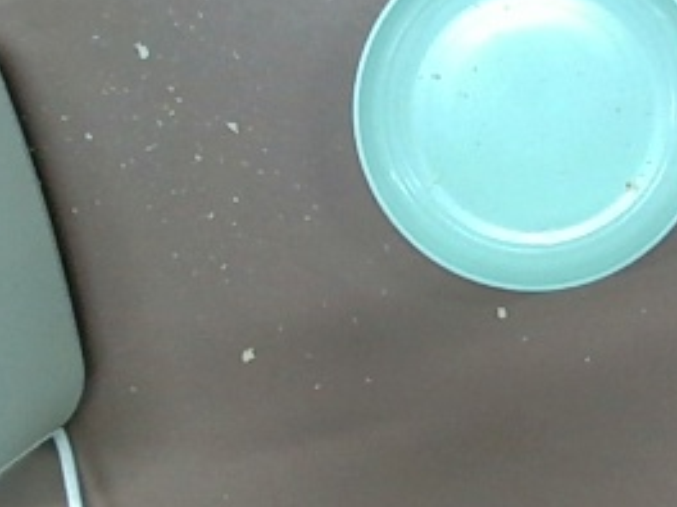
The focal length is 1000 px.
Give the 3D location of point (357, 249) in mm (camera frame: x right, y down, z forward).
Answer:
(13, -3, 582)

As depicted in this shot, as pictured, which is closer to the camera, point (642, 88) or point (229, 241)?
point (642, 88)

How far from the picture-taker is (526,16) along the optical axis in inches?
20.96

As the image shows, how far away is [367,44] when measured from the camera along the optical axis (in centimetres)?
53.5

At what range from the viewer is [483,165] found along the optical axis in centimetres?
55.4

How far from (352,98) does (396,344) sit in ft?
0.477

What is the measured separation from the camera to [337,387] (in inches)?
23.64

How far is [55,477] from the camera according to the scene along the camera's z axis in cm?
63.7

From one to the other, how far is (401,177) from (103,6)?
19.2 cm

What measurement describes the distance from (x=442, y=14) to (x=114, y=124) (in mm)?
197

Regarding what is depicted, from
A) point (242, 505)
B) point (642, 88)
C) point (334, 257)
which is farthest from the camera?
point (242, 505)

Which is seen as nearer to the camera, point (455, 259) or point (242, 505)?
point (455, 259)

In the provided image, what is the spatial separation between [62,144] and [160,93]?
2.52 inches

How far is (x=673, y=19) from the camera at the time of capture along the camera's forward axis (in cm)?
50.6

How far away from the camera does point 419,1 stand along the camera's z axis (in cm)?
53.3

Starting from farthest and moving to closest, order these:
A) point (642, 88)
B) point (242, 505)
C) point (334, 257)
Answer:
point (242, 505) → point (334, 257) → point (642, 88)

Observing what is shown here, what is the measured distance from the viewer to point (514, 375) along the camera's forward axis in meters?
0.582

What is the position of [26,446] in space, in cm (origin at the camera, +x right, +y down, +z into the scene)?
(-15.6, 9.8, 54.8)

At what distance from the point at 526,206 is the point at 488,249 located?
33 millimetres

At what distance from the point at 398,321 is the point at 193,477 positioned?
0.158 meters

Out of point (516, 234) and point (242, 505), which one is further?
point (242, 505)

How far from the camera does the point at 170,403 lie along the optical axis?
2.029ft

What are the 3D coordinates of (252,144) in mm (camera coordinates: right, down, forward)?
(-47, -63, 579)
